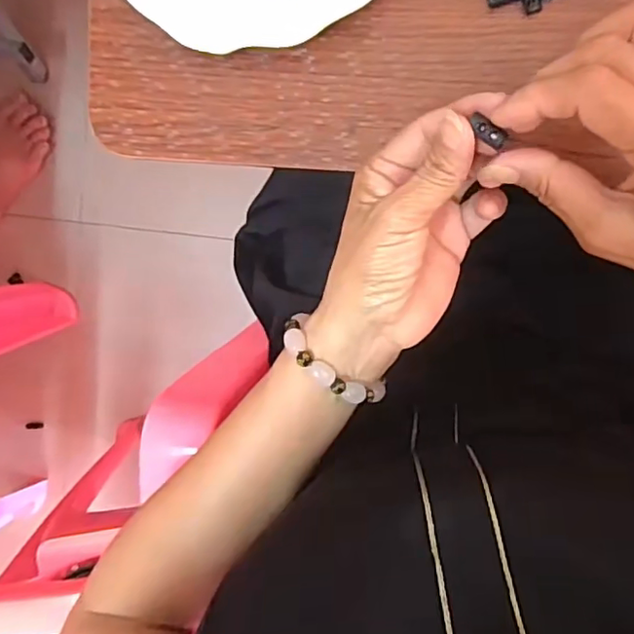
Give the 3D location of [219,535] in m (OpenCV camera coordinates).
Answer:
(-0.045, 0.106, 0.308)

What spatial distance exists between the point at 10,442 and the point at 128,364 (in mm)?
209

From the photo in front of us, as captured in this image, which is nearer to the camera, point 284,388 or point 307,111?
point 284,388

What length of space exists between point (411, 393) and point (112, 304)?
26.18 inches

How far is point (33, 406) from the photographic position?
3.150 ft

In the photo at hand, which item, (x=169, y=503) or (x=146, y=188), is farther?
(x=146, y=188)

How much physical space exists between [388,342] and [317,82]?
0.16m

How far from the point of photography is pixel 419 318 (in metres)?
0.28

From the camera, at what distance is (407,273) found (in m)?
0.26

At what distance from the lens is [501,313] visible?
1.439 ft

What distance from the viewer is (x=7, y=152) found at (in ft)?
2.79

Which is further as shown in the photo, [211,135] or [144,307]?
[144,307]

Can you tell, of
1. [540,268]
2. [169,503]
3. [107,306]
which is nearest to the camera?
[169,503]

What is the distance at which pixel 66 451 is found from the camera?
101.6cm

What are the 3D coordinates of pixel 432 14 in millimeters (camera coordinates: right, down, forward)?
(66, -174, 302)

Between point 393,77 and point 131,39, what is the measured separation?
6.04 inches

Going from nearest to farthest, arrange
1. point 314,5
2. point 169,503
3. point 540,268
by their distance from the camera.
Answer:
point 314,5 → point 169,503 → point 540,268

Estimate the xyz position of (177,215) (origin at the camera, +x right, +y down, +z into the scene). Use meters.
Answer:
(-0.220, -0.172, 0.964)

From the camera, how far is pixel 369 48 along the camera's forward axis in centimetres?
31.5

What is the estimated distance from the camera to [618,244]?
22.1cm

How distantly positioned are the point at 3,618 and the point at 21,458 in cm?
37.2

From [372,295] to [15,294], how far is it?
746 millimetres

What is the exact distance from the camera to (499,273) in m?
0.43
